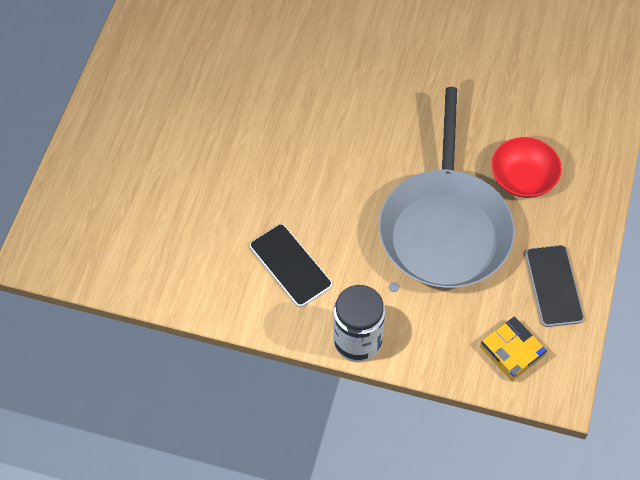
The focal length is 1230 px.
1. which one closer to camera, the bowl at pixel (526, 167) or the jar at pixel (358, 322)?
jar
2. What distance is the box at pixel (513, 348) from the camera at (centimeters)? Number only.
207
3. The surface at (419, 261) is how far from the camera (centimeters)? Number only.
218
